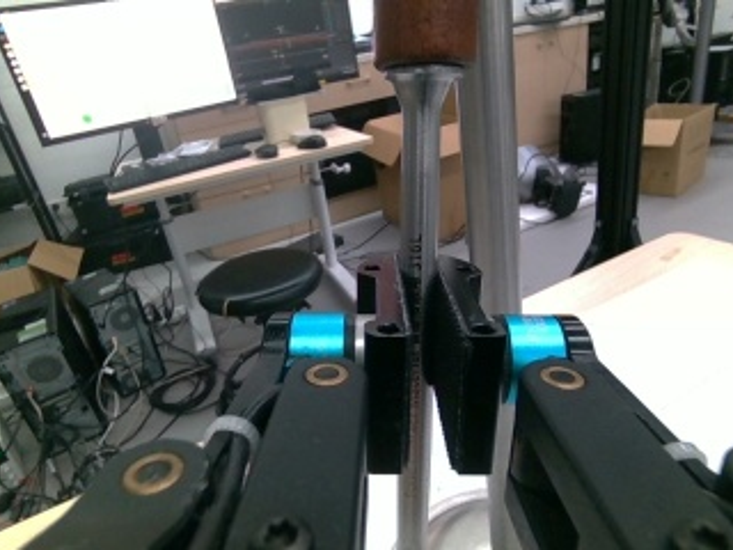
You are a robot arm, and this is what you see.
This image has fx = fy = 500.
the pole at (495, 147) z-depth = 16.1 cm.
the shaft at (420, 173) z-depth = 10.6 cm.
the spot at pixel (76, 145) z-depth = 257.6 cm.
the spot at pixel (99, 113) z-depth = 148.4 cm.
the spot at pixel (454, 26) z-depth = 10.1 cm.
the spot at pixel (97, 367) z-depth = 154.1 cm.
